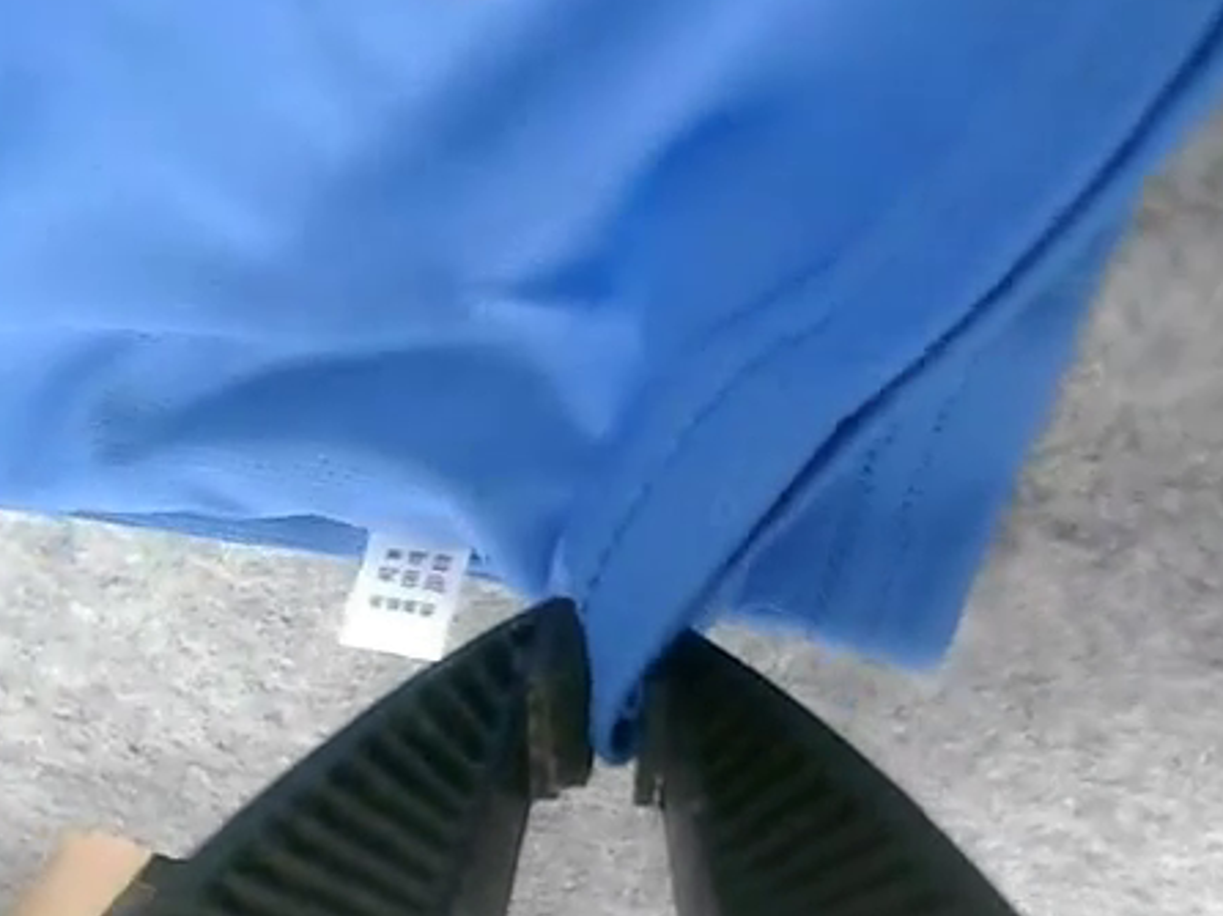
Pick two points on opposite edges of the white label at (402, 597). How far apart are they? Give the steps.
Physical size ~ 1.6 cm
Opposite edges: (355, 586), (456, 611)
Apparent size = sqrt((456 - 355)**2 + (611 - 586)**2) = 104 px
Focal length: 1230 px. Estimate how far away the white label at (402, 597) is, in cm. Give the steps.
Distance from the camera = focal length * physical size / apparent size = 1230 * 1.6 / 104 = 18.9 cm
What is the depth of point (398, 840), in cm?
9.6
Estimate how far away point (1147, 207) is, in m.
0.15
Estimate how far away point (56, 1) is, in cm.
13.6
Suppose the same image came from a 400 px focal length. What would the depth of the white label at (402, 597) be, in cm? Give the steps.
Distance from the camera = focal length * physical size / apparent size = 400 * 1.6 / 104 = 6.2 cm
